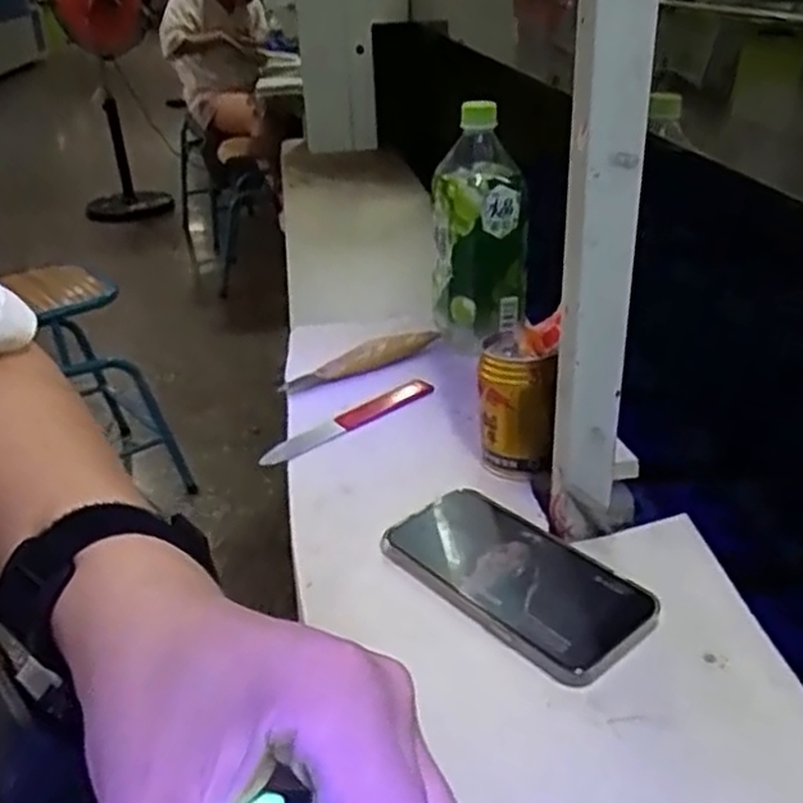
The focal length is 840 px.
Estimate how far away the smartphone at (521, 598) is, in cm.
50.3
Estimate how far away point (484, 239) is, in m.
0.720
